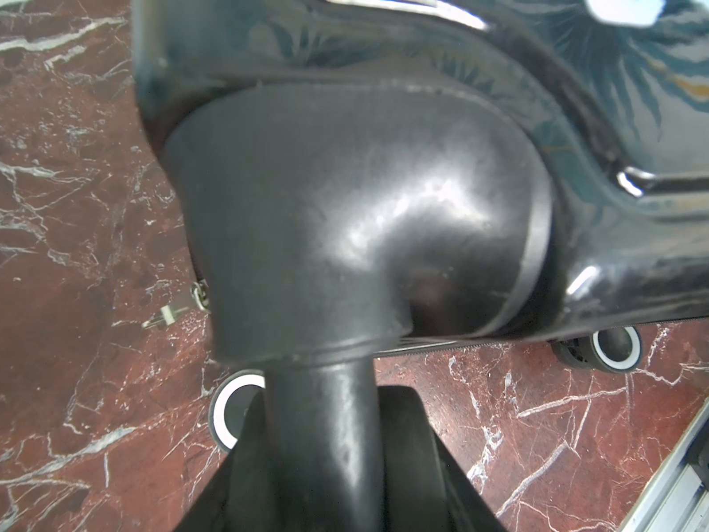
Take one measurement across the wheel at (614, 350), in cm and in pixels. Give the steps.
Real span ≈ 5.3 cm
Edge pixels: (583, 355), (641, 347)
Apparent span = √((641 − 583)² + (355 − 347)²) = 59 px
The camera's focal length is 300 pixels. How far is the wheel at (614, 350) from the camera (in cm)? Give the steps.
Depth = focal length × real span / apparent span = 300 × 5.3 / 59 = 26.9 cm
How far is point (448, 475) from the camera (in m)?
0.068
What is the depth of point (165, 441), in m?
0.231
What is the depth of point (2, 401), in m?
0.215
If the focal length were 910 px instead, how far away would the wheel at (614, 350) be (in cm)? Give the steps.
Depth = focal length × real span / apparent span = 910 × 5.3 / 59 = 81.7 cm
